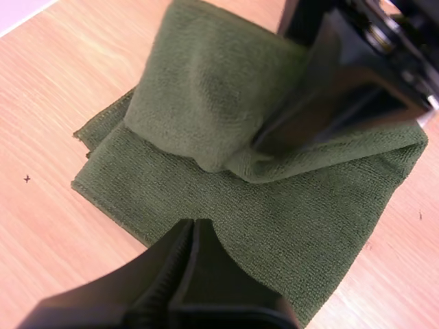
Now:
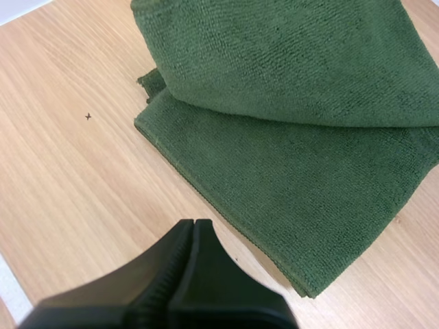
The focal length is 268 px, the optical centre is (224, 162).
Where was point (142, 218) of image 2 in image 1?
hidden
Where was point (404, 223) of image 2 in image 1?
[375, 249]
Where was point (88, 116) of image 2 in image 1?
[27, 179]
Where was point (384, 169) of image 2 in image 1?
[347, 197]
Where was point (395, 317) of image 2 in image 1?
out of view
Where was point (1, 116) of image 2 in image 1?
out of view
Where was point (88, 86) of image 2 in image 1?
[24, 144]
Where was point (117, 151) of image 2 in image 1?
[62, 213]
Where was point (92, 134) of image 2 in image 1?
[33, 198]
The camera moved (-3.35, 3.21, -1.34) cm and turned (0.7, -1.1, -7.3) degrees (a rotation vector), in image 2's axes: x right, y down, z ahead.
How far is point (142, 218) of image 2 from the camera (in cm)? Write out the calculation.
In image 1: hidden, so can't triangulate
Depth ≈ 19.0 cm
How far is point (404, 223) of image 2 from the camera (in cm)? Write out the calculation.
In image 1: (375, 249)
Lens distortion: small
Corrected for the turn = (375, 249) rotated by (-0.7, 1.1, 7.3) degrees = (370, 273)
Disparity in y = 273 − 223 = 50 px
Pixels from centre = 273 − 162 = 111 px
Depth = (focal length × move down − pixels from centre × move ahead) / disparity = (268 × 3.21 − 111 × (-1.34)) / 50 = (860.28 − (-148.74)) / 50 = 1009.02 / 50 = 20.2 cm
